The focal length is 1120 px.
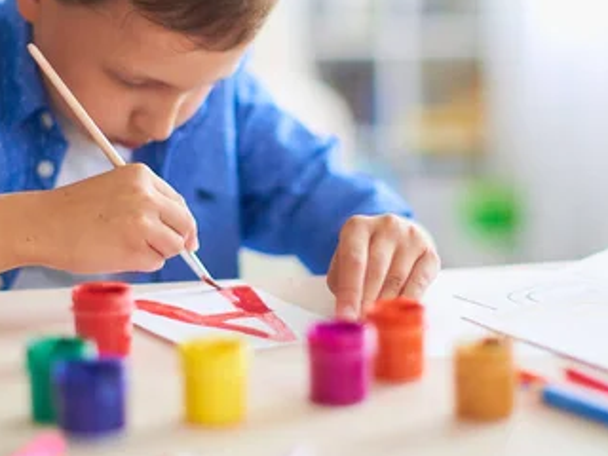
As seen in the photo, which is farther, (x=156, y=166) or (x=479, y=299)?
(x=156, y=166)

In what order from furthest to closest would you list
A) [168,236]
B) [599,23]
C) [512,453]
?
[599,23] > [168,236] > [512,453]

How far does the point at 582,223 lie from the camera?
9.16 ft

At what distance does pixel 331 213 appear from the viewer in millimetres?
1162

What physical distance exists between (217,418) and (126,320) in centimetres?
15

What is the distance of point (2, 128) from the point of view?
110 centimetres

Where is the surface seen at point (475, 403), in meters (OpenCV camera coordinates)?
(0.09, 0.09, 0.59)

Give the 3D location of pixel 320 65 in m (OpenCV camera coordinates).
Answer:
(0.04, -0.44, 3.04)

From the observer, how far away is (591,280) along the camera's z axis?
96 cm

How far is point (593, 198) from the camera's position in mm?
2777

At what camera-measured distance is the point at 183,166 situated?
1.18 m

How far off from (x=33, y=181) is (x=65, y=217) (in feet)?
1.06

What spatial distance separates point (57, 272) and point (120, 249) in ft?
1.02

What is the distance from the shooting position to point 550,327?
2.58ft

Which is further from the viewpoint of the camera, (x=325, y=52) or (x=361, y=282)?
(x=325, y=52)

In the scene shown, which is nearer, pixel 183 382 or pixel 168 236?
pixel 183 382

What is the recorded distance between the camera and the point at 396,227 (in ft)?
2.97

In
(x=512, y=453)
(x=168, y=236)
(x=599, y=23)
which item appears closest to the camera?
(x=512, y=453)

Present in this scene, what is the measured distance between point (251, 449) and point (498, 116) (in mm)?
2424

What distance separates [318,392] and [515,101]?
2.30m

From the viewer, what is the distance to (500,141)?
2.88 metres

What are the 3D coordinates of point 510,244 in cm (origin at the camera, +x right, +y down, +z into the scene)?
(53, 4, 291)

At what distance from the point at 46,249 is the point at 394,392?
309 mm
